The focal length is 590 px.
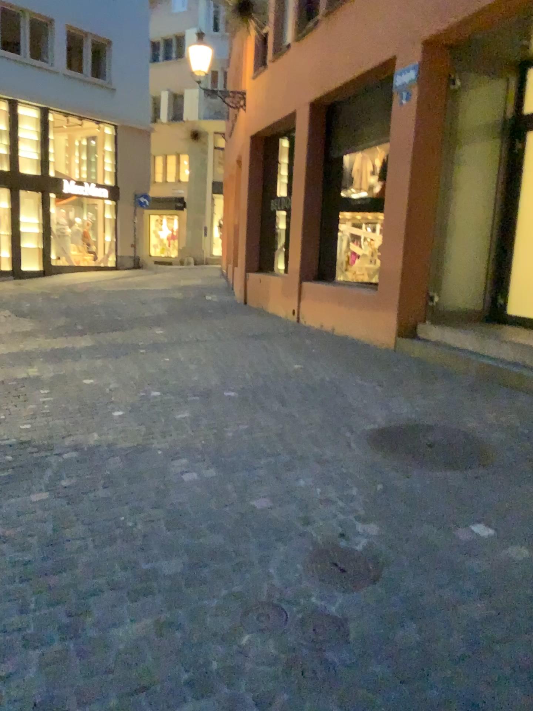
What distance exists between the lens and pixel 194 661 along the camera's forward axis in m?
1.74

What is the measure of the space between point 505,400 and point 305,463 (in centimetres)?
205

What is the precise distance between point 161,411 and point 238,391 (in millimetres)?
718

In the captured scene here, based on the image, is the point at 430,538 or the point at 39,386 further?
the point at 39,386

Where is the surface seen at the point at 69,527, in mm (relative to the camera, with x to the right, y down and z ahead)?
(-827, 760, 2479)

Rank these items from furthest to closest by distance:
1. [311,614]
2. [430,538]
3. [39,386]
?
[39,386]
[430,538]
[311,614]

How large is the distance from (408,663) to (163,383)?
3477 millimetres

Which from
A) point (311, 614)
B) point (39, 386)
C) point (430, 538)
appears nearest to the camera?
point (311, 614)

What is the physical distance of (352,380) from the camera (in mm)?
4984

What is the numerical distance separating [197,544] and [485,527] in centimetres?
123

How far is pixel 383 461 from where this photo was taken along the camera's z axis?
127 inches

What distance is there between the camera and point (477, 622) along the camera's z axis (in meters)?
1.90

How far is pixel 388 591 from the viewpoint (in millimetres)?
2074

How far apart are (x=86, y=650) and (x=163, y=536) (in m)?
0.67

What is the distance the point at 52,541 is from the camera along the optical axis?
7.77 feet

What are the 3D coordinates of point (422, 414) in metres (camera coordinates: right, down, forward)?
(1.08, 0.46, 4.04)

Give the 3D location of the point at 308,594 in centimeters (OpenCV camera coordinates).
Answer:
(15, 87, 206)

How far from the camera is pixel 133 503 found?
2.71 meters

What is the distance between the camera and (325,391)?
462 centimetres

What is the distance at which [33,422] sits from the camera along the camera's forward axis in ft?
12.8

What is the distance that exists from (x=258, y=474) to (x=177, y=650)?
1.29 meters

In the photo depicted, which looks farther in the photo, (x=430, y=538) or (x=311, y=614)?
(x=430, y=538)
